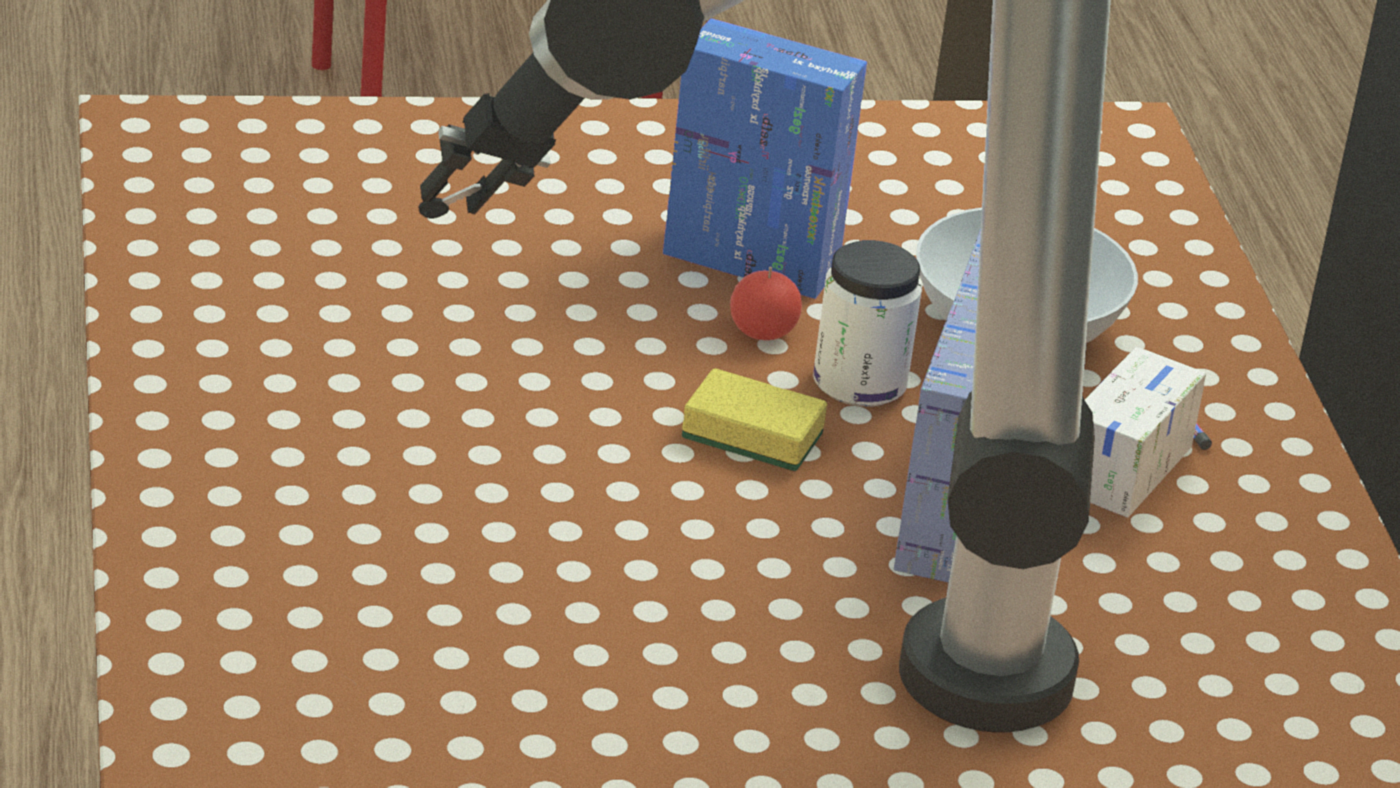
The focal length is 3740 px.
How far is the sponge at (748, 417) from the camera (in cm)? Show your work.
Physical size: about 11.1 cm
Edge pixels: (689, 400), (818, 438)
Apparent size = sqrt((818 - 689)^2 + (438 - 400)^2) = 134 px
Distance from the camera = focal length * physical size / apparent size = 3740 * 11.1 / 134 = 309.8 cm
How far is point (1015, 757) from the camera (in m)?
2.771
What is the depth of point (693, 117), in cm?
323.2
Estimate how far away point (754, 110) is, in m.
3.205
